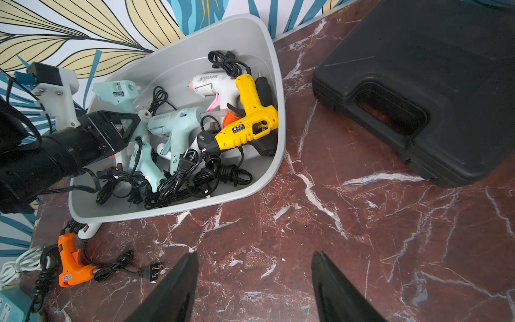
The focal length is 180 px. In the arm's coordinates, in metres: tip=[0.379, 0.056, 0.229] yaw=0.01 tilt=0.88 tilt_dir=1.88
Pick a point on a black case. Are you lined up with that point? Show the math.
Black case: pixel (422, 63)
Where the gripper would land if lowered straight down: (300, 242)
Gap right in the image ≈ 0.178 m
Gap up in the image ≈ 0.202 m
Image right, in the arm's axes = (cos(yaw), sin(yaw)) = (cos(0.01), sin(0.01)) = (1.000, 0.010)
Image up, in the arm's axes = (-sin(yaw), cos(yaw)) = (-0.010, 1.000)
Move = gap right × image right + gap up × image up = 0.178 × (1.000, 0.010) + 0.202 × (-0.010, 1.000) = (0.176, 0.204) m
New position = tip + move = (0.379, 0.056) + (0.176, 0.204) = (0.555, 0.260) m
Distance to move = √(0.176² + 0.204²) = 0.269 m
Lined up (within 0.02 m)? 0.269 ≥ 0.02, so no
